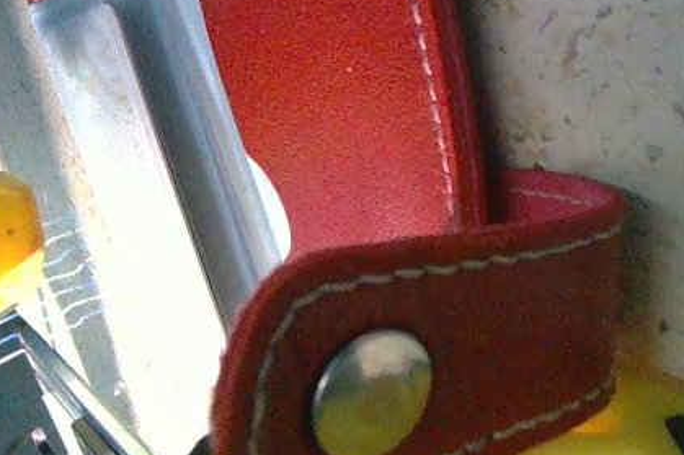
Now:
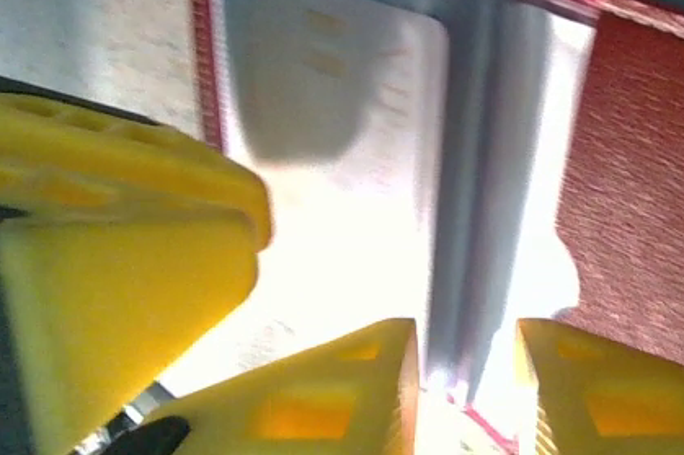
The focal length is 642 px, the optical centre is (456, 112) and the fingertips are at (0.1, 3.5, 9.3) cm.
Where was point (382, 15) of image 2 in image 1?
[90, 20]
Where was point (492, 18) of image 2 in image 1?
out of view
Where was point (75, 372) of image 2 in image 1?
out of view
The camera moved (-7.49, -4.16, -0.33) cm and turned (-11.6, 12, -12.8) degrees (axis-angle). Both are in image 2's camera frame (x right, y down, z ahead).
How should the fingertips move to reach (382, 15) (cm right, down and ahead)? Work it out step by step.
In image 1: (90, 20)
Lens distortion: small
Corrected for the turn = (90, 20) rotated by (11.6, -12, 12.8) degrees = (-97, -264)
Disparity in x = -97 − 382 = -479 px
Pixels from centre = -97 − 456 = -553 px
Depth = (focal length × move right − pixels from centre × move ahead) / disparity = (642 × (-7.49) − (-553) × (-0.33)) / (-479) = (-4808.58 − 182.49) / (-479) = -4991.07 / (-479) = 10.4 cm
Right of the camera = (x − centre x) × depth / focal length = (382 − 456) × 10.4 / 642 = -1.2 cm
Down from the camera = (y − centre y) × depth / focal length = (15 − 112) × 10.4 / 642 = -1.6 cm
From the fingertips = (right, down, depth) − fingertips = (-1.2, -1.6, 10.4) − (0.1, 3.5, 9.3) = (-1.3, -5.1, 1.1) cm
Between the fingers? no
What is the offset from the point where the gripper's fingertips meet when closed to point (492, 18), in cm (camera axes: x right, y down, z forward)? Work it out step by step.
In image 1: out of view, so can't triangulate
Depth by eye ≈ 10.2 cm
Right of the camera = (x − centre x) × depth / focal length = (492 − 456) × 10.2 / 642 = 0.6 cm
Down from the camera = (y − centre y) × depth / focal length = (18 − 112) × 10.2 / 642 = -1.5 cm
From the fingertips = (right, down, depth) − fingertips = (0.6, -1.5, 10.2) − (0.1, 3.5, 9.3) = (0.5, -5.0, 0.9) cm
Between the fingers? no
